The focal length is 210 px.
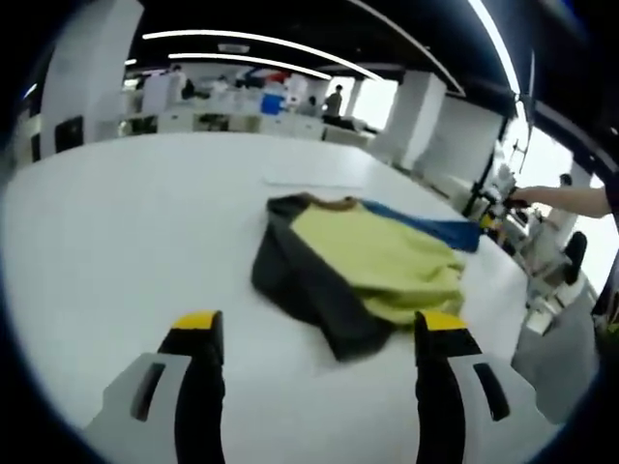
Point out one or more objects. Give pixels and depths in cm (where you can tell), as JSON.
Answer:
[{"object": "garment", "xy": [363, 266], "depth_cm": 28.6}, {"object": "white table", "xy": [127, 242]}]

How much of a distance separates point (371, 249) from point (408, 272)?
0.071m

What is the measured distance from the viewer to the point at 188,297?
17.8 centimetres

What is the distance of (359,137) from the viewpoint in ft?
8.687

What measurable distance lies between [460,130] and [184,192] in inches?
202.56

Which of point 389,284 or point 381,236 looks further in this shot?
point 381,236

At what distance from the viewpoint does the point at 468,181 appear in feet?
11.484

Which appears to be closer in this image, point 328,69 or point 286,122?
point 286,122

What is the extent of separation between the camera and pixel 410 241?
1.265ft

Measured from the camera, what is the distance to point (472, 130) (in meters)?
3.222

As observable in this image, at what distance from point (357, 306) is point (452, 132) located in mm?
5116

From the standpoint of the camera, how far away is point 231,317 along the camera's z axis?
0.178 m

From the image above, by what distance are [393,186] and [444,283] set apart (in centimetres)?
54.4

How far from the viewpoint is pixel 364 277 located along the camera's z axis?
263 mm

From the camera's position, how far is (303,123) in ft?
7.353

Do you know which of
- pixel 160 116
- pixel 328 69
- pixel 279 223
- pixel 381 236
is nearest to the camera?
pixel 279 223

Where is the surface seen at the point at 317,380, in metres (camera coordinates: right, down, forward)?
(0.000, 0.138, 0.146)

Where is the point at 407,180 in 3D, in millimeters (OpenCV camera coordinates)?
(422, -217, 883)
